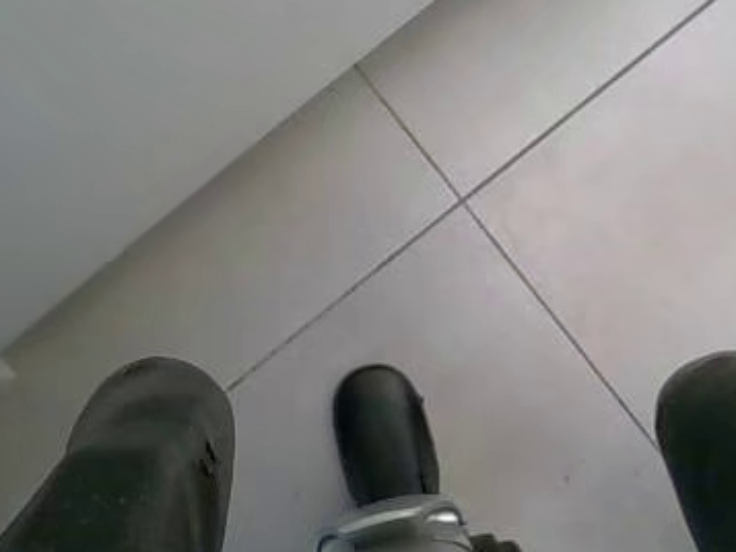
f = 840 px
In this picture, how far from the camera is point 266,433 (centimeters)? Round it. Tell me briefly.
The camera sees point 266,433 at a depth of 64 cm.
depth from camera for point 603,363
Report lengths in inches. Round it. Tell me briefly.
Relative to the camera, point 603,363 sits at a depth of 25 in.
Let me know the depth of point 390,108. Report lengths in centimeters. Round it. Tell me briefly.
From the viewpoint of this photo, point 390,108 is 66 cm away.
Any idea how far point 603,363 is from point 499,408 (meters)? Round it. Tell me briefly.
The straight-line distance between point 603,363 and point 499,408 is 0.09 m.
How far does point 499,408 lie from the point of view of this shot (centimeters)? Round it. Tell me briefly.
From the viewpoint of this photo, point 499,408 is 64 cm away.
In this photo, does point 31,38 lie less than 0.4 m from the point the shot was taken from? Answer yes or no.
yes
